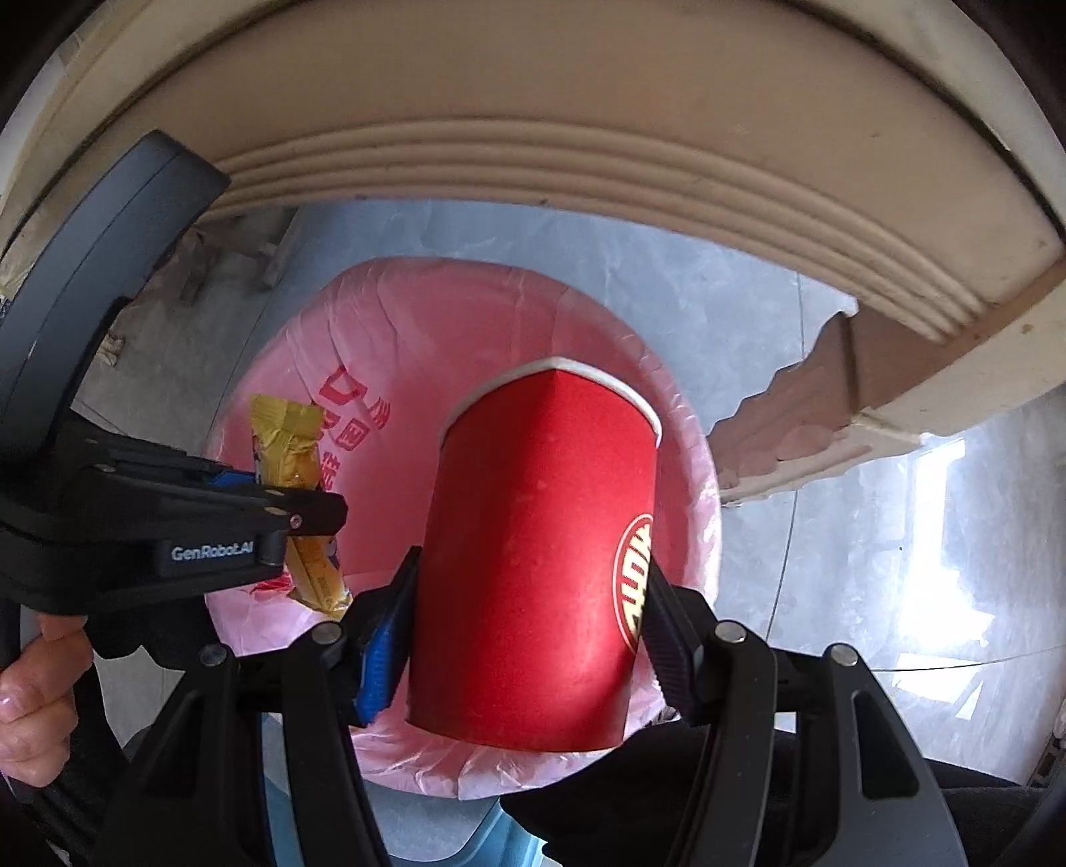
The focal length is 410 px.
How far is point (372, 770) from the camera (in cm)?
13.2
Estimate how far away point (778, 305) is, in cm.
51.6
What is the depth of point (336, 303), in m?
0.188
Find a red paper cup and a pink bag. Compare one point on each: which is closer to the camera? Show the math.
Red paper cup: pixel (538, 531), depth ~ 8.3 cm
Pink bag: pixel (398, 338), depth ~ 22.2 cm
Compare the depths: 8.3 < 22.2
Answer: red paper cup
